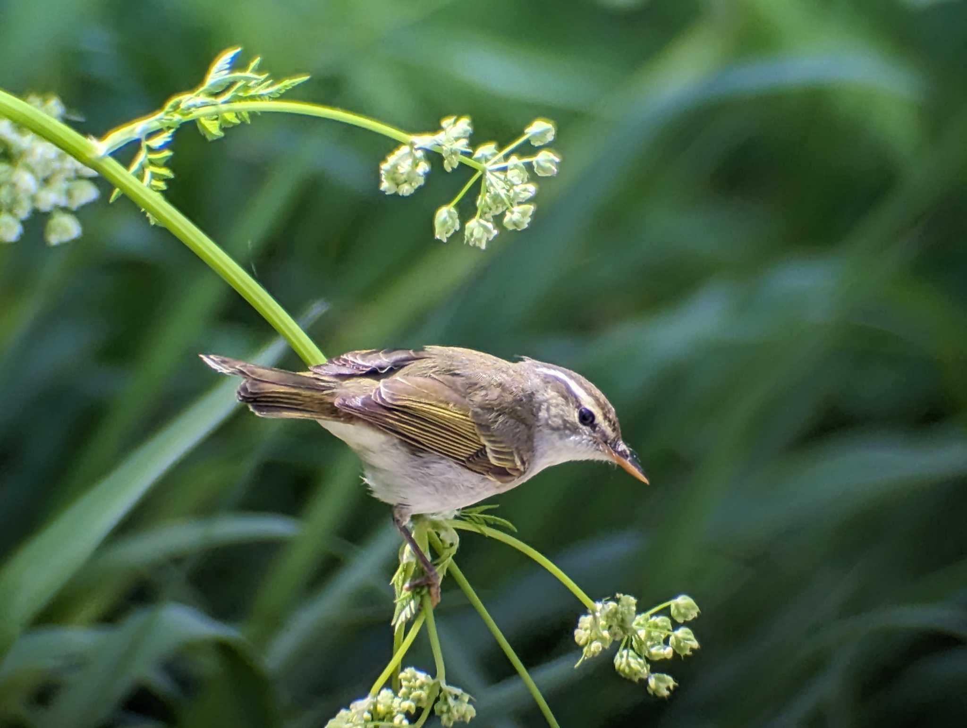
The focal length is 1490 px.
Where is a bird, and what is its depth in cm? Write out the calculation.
Location: (443, 423)
Endpoints: (203, 358), (636, 458)
Apparent size = √((636 - 203)² + (458 - 358)²) = 444 px
Physical size ≈ 10.8 cm
Distance from the camera = focal length · physical size / apparent size = 1490 · 10.8 / 444 = 36.2 cm
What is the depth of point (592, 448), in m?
0.377
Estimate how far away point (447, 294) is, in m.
0.522
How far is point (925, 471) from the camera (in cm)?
52.8
